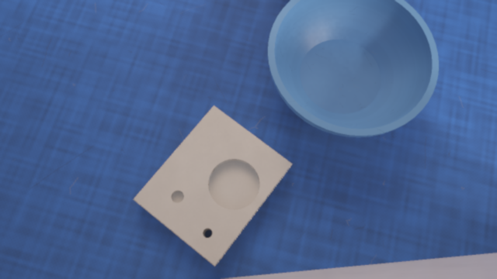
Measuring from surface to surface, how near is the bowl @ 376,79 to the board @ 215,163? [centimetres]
2.8
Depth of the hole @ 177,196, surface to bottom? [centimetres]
0.4
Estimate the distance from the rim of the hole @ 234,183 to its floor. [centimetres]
0.5
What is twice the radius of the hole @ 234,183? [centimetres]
3.3
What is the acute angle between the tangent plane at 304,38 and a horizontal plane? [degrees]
43
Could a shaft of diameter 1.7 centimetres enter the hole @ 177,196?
no
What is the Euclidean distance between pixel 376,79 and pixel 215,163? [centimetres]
13.1
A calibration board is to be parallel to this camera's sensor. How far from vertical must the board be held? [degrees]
74
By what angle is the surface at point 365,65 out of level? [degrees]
0
